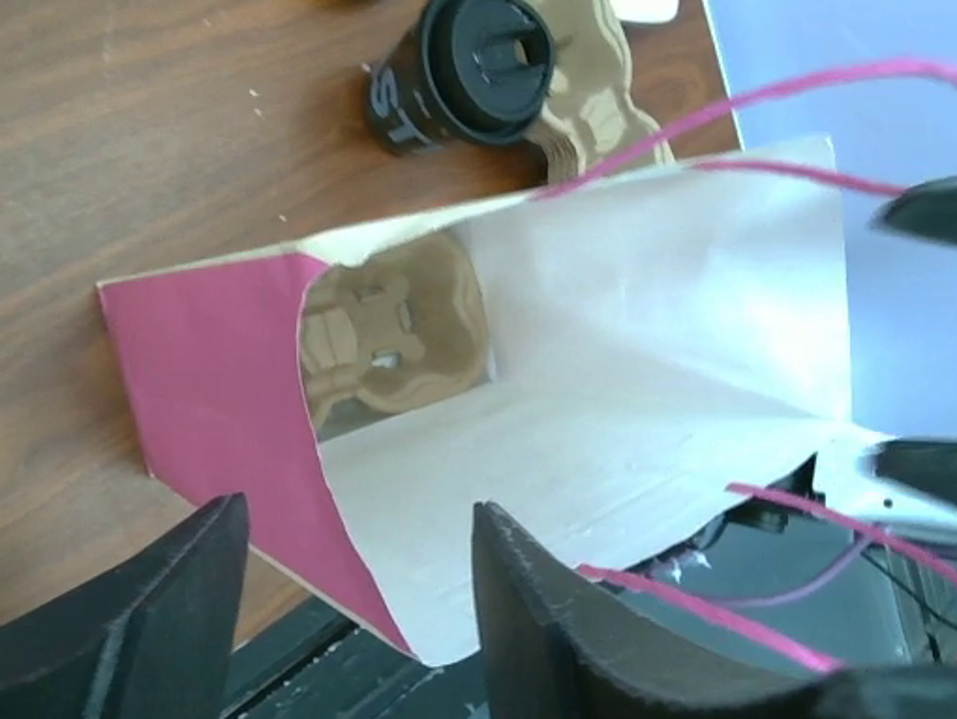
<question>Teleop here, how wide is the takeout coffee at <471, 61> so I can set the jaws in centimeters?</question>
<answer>about 9cm</answer>
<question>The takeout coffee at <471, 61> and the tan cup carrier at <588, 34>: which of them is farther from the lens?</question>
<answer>the tan cup carrier</answer>
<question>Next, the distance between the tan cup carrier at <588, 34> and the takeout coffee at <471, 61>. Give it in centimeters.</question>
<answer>about 16cm</answer>
